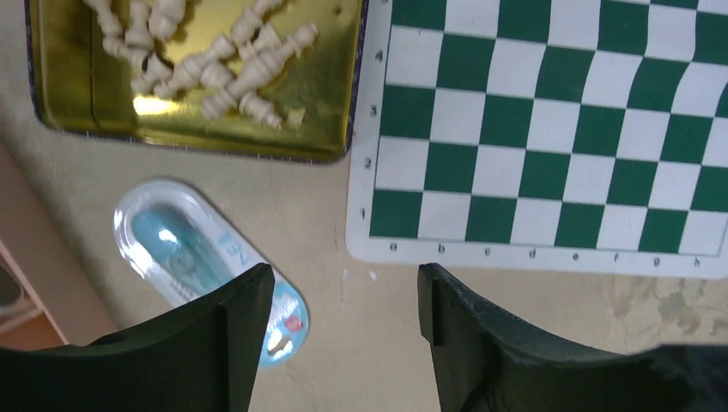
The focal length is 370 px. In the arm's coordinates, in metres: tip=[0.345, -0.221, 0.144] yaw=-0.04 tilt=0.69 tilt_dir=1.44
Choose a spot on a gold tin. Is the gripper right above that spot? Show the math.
Gold tin: pixel (87, 102)
Going straight down, the gripper lands at: (345, 217)
Gap right in the image ≈ -0.163 m
Gap up in the image ≈ 0.078 m
Image right, in the arm's axes = (cos(yaw), sin(yaw)) = (cos(-0.04), sin(-0.04)) = (0.999, -0.040)
Image up, in the arm's axes = (-sin(yaw), cos(yaw)) = (0.040, 0.999)
Move = gap right × image right + gap up × image up = -0.163 × (0.999, -0.040) + 0.078 × (0.040, 0.999) = (-0.160, 0.084) m
Target = tip + move = (0.345, -0.221) + (-0.160, 0.084) = (0.185, -0.137) m
Length of the move = √((-0.160)² + 0.084²) = 0.181 m
Lined up (within 0.02 m)? 0.181 ≥ 0.02, so no
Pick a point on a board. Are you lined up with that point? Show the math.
Board: pixel (539, 148)
Going straight down, the gripper lands at: (345, 217)
Gap right in the image ≈ 0.146 m
Gap up in the image ≈ 0.053 m
Image right, in the arm's axes = (cos(yaw), sin(yaw)) = (cos(-0.04), sin(-0.04)) = (0.999, -0.040)
Image up, in the arm's axes = (-sin(yaw), cos(yaw)) = (0.040, 0.999)
Move = gap right × image right + gap up × image up = 0.146 × (0.999, -0.040) + 0.053 × (0.040, 0.999) = (0.148, 0.047) m
Target = tip + move = (0.345, -0.221) + (0.148, 0.047) = (0.493, -0.174) m
Length of the move = √(0.148² + 0.047²) = 0.155 m
Lined up (within 0.02 m)? 0.155 ≥ 0.02, so no
